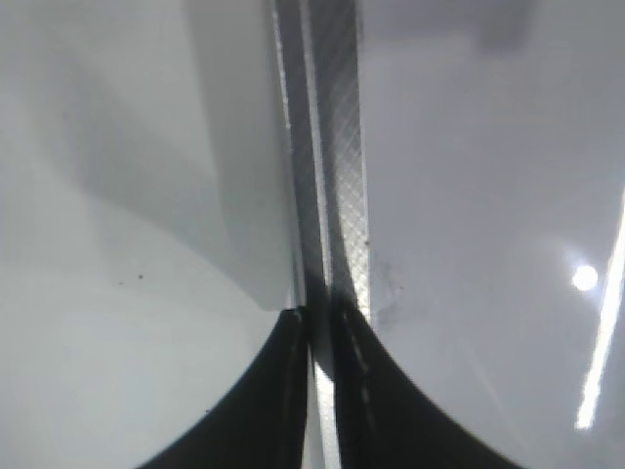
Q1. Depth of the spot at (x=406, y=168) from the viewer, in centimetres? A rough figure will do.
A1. 16

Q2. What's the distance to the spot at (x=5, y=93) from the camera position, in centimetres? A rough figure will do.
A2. 13

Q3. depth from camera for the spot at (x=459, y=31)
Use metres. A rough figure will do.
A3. 0.15

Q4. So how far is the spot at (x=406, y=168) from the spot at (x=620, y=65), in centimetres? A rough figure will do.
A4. 8

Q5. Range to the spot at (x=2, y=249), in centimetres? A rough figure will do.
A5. 15

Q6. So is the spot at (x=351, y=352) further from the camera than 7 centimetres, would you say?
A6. yes

